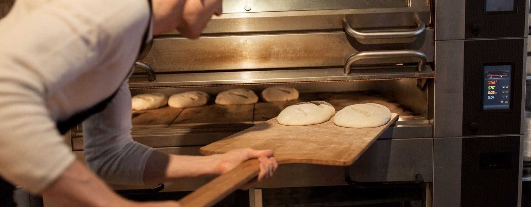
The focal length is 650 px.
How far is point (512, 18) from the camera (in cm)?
241.5
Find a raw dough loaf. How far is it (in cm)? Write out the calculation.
Pixel: (362, 116)
Opposite edges: (333, 118), (390, 114)
Apparent size = sqrt((390 - 333)**2 + (118 - 114)**2) = 57 px
Real size ~ 20.0 cm
Distance from the camera = focal length * real size / apparent size = 650 * 20.0 / 57 = 228.1 cm
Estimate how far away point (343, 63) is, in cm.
249.9
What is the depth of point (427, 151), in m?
2.50
